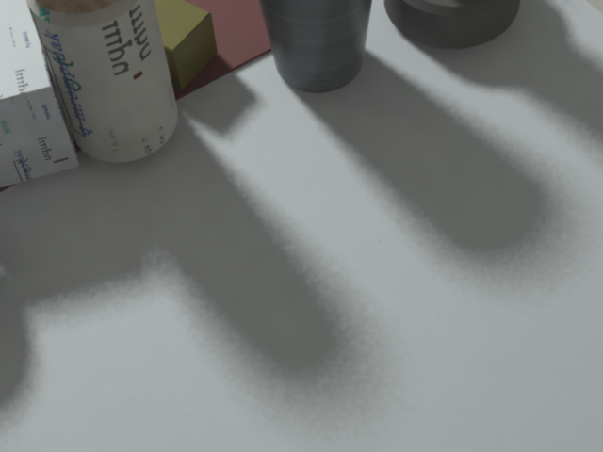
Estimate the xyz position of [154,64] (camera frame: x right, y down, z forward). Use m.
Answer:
(-0.075, -0.083, 0.606)

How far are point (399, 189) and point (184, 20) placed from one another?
0.156 m

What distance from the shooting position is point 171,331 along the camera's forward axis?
1.958 feet

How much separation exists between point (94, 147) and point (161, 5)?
0.311ft

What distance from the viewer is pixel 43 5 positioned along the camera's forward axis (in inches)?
21.85

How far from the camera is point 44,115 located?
0.612m

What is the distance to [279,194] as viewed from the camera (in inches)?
25.21

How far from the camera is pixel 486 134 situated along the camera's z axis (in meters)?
0.656

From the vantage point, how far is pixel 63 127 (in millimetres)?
624

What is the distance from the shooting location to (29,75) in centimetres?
60.1

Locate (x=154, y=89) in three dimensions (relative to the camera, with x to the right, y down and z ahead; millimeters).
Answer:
(-77, -71, 616)

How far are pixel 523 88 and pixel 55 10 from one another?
10.65 inches

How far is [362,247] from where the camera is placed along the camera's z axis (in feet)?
2.031

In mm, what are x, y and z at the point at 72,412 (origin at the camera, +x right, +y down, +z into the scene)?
(-112, 92, 575)

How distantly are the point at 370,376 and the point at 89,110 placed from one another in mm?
200

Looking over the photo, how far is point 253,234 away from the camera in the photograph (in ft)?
2.056
